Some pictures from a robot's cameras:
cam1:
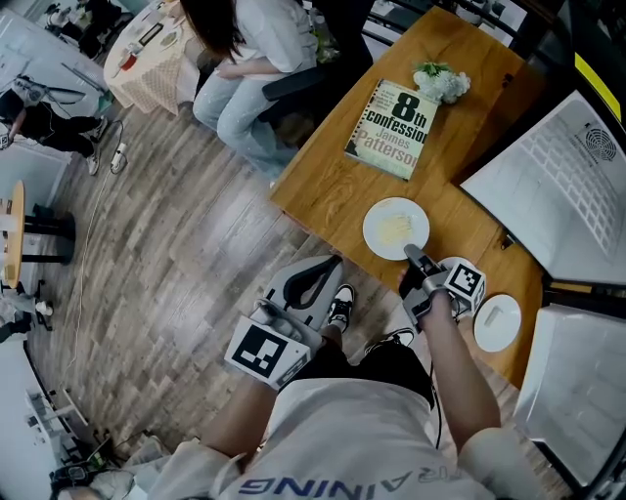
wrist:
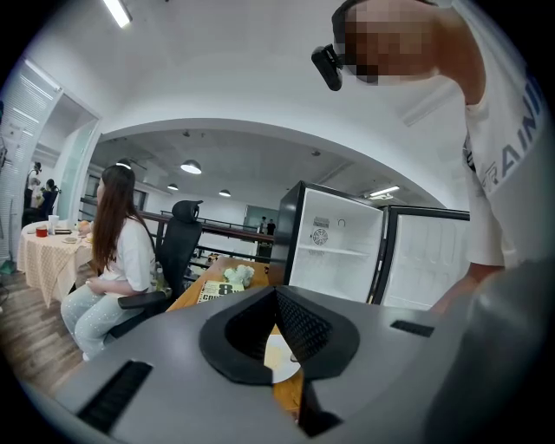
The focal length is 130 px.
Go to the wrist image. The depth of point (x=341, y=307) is 0.2 feet.
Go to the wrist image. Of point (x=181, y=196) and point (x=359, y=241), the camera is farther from point (x=181, y=196).
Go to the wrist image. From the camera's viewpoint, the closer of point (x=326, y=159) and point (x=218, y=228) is point (x=218, y=228).
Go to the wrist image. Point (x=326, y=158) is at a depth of 9.5 feet.
